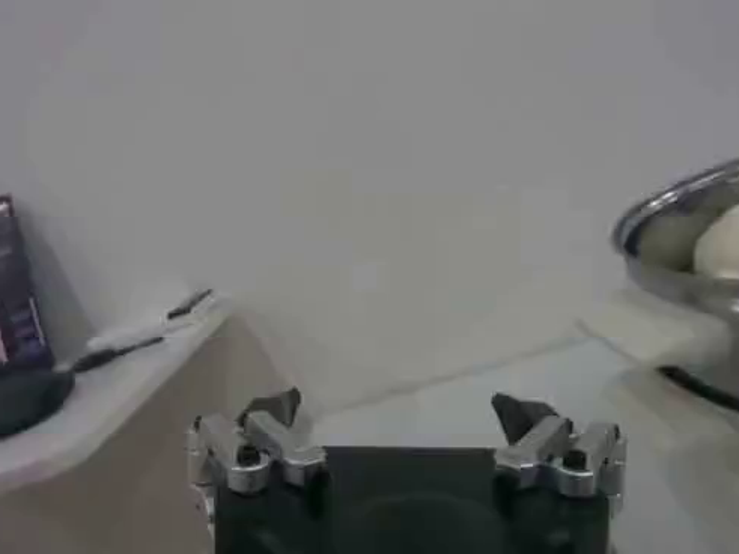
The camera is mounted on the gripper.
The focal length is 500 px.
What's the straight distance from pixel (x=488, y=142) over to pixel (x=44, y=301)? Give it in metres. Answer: 0.655
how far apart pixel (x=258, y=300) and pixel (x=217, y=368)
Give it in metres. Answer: 0.123
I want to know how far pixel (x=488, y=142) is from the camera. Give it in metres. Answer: 0.602
